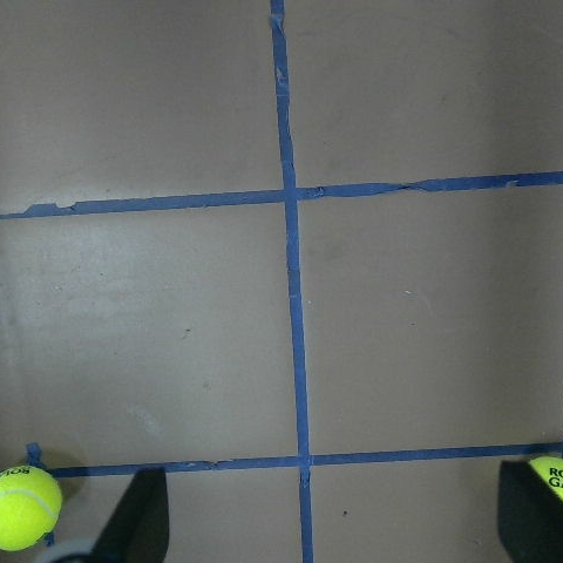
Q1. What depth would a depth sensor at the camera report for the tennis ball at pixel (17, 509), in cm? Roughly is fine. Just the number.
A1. 44

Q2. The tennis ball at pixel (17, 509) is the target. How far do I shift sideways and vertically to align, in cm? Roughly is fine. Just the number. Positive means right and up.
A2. -23, -15

